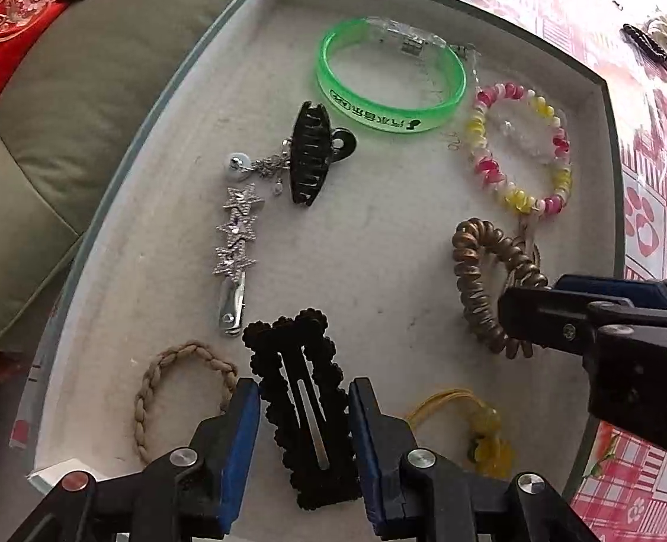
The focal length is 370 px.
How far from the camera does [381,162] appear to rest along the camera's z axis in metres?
0.159

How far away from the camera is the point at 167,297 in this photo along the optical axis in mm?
140

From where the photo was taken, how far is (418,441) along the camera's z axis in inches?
5.32

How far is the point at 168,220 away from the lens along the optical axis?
0.147m

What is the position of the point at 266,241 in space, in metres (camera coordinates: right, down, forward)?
(-0.027, -0.012, 0.147)

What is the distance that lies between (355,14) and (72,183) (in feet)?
0.945

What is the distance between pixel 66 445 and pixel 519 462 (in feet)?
0.664

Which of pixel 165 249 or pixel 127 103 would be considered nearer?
pixel 165 249

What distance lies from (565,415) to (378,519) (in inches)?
4.64

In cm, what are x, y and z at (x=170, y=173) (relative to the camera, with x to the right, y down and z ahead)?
(-7.2, -4.5, 14.7)

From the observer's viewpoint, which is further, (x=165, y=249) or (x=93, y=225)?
(x=165, y=249)

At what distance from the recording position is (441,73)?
17.2 centimetres

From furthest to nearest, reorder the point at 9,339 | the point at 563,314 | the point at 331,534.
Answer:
the point at 9,339
the point at 331,534
the point at 563,314

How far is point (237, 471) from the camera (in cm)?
7.5

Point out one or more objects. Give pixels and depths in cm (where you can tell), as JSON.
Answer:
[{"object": "pink-yellow bead bracelet", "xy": [522, 151]}, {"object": "yellow cord", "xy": [474, 424]}, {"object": "green bangle", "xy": [391, 74]}, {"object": "braided tan band", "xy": [172, 394]}, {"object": "black scalloped hair clip", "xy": [302, 400], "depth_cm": 13.0}, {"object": "white-lined tray", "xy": [160, 223], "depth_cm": 14.6}]

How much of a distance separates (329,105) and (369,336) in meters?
0.109

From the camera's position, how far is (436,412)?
13.8 cm

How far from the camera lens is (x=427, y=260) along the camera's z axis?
0.494 feet
